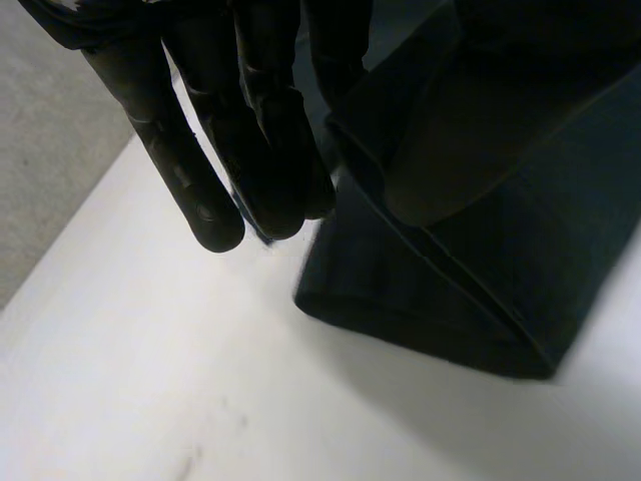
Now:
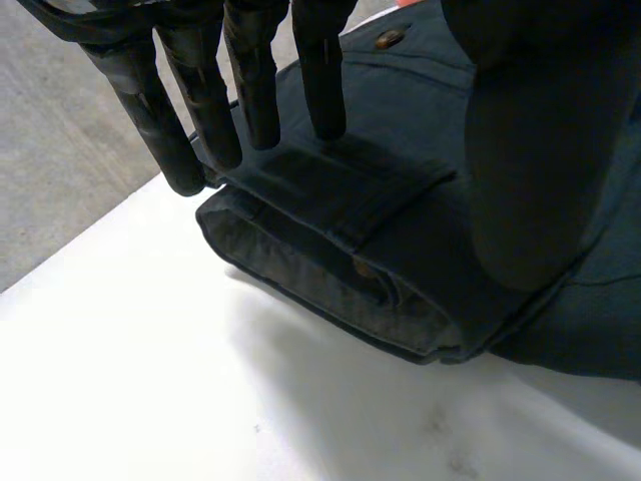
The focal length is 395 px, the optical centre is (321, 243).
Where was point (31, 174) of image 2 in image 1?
[67, 97]
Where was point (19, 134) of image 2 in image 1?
[45, 58]
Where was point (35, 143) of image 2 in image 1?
[62, 65]
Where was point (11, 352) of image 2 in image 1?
[137, 233]
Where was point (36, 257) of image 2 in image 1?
[94, 175]
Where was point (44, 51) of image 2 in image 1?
out of view
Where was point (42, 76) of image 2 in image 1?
out of view
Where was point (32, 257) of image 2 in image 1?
[90, 176]
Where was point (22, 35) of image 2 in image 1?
out of view
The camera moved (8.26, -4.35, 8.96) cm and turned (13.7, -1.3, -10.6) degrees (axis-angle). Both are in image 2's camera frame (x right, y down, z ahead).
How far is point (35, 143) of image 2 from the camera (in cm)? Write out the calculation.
In image 1: (62, 65)
Lens distortion: small
Corrected for the turn = (62, 65) rotated by (-13.7, 1.3, 10.6) degrees = (121, 132)
Disparity in x = 121 - 35 = 86 px
Pixels from centre = 121 - 321 = -200 px
Depth = (focal length * move right - pixels from centre * move ahead) / disparity = (395 * 8.26 - (-200) * 8.96) / 86 = (3262.7 - (-1792)) / 86 = 5054.7 / 86 = 58.8 cm
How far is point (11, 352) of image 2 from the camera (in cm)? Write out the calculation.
In image 1: (137, 233)
Lens distortion: small
Corrected for the turn = (137, 233) rotated by (-13.7, 1.3, 10.6) degrees = (142, 294)
Disparity in x = 142 - 11 = 131 px
Pixels from centre = 142 - 321 = -179 px
Depth = (focal length * move right - pixels from centre * move ahead) / disparity = (395 * 8.26 - (-179) * 8.96) / 131 = (3262.7 - (-1603.84)) / 131 = 4866.54 / 131 = 37.1 cm
